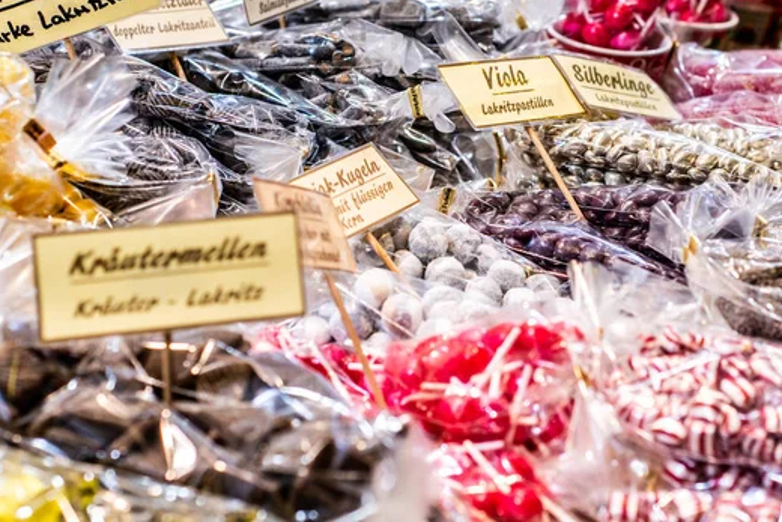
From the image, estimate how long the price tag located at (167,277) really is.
Best guess, 10 centimetres.

